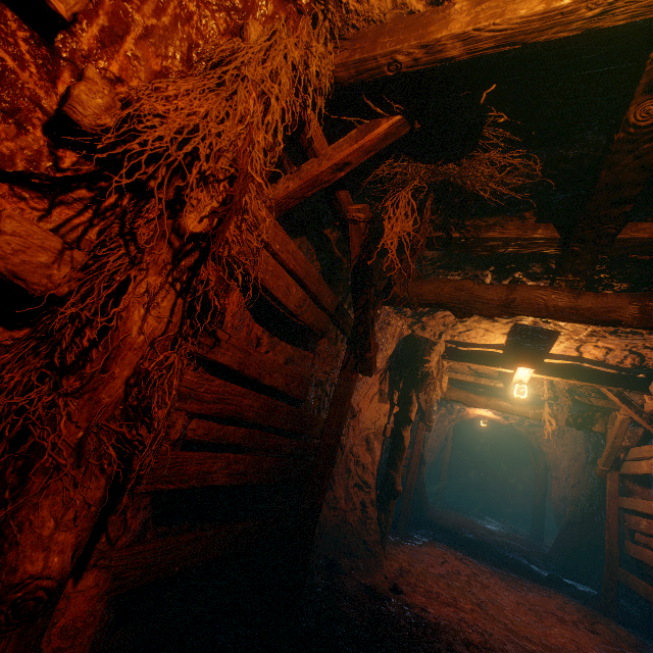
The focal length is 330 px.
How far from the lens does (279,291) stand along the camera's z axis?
2.71 m

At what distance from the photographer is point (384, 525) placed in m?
6.23

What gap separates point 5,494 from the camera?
1.08 m

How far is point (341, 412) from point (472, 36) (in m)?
3.22

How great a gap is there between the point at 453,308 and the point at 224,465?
116 inches

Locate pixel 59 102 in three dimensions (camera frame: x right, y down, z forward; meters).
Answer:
(-1.12, -0.94, 1.37)

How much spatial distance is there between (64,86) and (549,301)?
3.99 metres

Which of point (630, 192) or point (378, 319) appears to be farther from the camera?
point (378, 319)

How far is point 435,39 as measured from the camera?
1.81 meters

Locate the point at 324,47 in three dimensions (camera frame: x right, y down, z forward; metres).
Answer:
(-0.01, -1.72, 2.01)

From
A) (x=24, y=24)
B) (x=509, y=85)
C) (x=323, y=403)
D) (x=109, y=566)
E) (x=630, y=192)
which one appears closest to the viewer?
(x=24, y=24)

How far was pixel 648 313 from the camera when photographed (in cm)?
300

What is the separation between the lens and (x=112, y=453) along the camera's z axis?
1251mm

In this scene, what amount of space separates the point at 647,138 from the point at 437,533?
11.1 m

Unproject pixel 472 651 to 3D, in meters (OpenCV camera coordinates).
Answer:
(1.60, 3.56, 3.57)

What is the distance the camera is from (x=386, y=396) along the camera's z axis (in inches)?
271

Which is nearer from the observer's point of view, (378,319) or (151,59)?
(151,59)

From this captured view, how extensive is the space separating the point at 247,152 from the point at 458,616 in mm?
5873

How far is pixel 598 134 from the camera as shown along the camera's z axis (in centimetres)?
237

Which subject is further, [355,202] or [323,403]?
[323,403]

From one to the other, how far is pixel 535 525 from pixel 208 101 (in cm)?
1872

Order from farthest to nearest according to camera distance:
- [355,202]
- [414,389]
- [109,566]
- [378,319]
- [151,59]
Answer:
[414,389] → [378,319] → [355,202] → [109,566] → [151,59]

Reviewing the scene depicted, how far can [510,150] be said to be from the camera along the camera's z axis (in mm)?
2641
